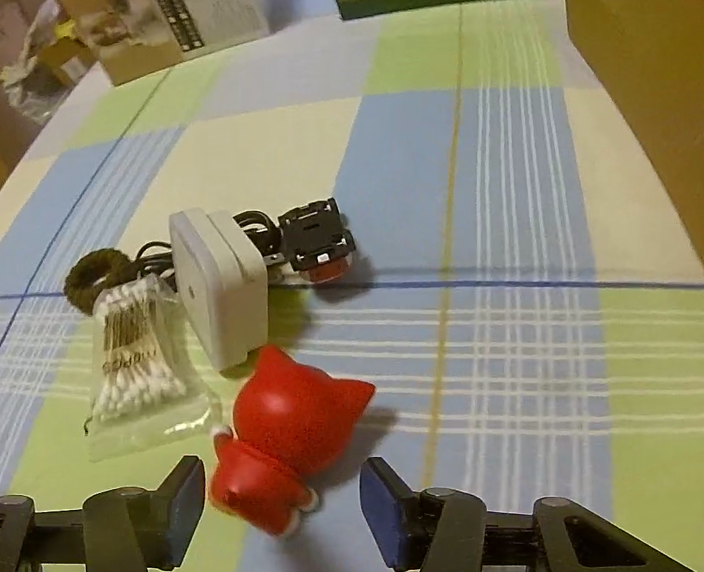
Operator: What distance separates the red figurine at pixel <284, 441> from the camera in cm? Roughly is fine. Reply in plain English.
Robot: The camera is separated from the red figurine at pixel <284, 441> by 18 cm.
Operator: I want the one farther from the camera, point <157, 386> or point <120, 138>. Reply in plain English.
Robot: Ranking point <157, 386> and point <120, 138> by depth, the farther comes out as point <120, 138>.
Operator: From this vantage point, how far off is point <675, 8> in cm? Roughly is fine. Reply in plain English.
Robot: In this image, the depth of point <675, 8> is roughly 19 cm.
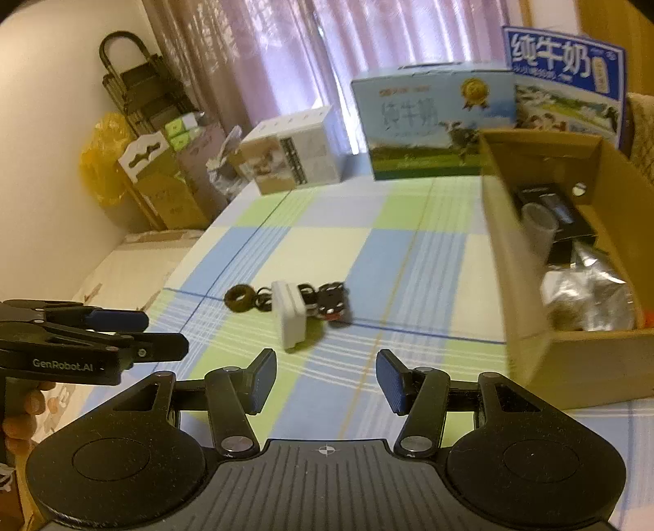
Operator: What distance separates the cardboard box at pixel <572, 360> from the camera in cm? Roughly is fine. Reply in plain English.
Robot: The camera is separated from the cardboard box at pixel <572, 360> by 15 cm.
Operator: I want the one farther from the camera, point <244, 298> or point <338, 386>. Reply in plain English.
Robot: Ranking point <244, 298> and point <338, 386> by depth, the farther comes out as point <244, 298>.
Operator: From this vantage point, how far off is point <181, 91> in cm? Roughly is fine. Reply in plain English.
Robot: In this image, the depth of point <181, 91> is roughly 154 cm.
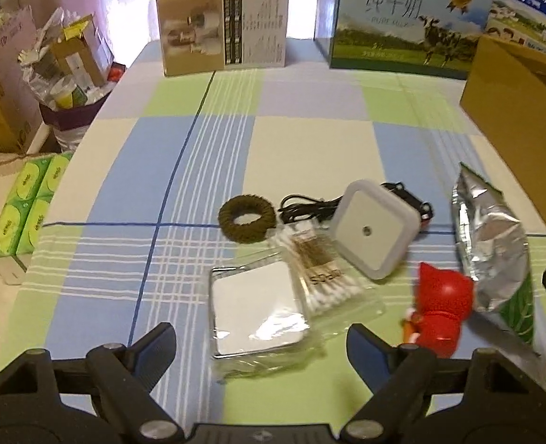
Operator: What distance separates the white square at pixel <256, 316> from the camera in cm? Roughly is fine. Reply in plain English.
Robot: The camera is separated from the white square at pixel <256, 316> by 22 cm.
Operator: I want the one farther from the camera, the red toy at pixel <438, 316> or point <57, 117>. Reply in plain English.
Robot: Ranking the red toy at pixel <438, 316> and point <57, 117> by depth, the farther comes out as point <57, 117>.
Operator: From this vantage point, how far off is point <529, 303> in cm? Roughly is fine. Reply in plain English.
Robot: In this image, the depth of point <529, 303> is roughly 23 cm.
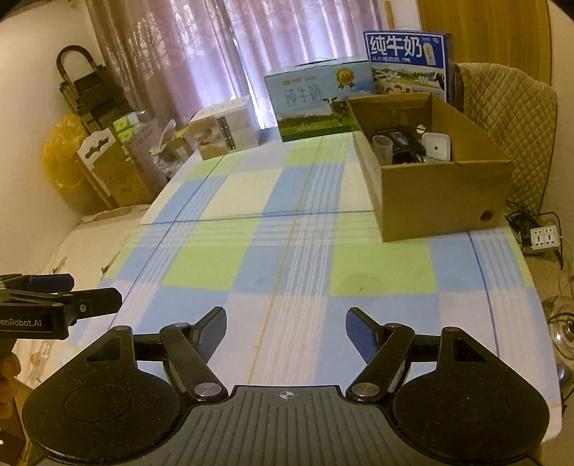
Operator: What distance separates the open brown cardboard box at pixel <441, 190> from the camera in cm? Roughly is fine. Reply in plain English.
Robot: The camera is separated from the open brown cardboard box at pixel <441, 190> by 31 cm.
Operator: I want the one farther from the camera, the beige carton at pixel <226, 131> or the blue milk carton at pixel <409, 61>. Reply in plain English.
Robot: Ranking the beige carton at pixel <226, 131> and the blue milk carton at pixel <409, 61> by depth, the farther comes out as the beige carton.
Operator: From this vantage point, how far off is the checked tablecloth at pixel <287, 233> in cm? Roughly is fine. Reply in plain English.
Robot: In this image, the depth of the checked tablecloth at pixel <287, 233> is roughly 46 cm.
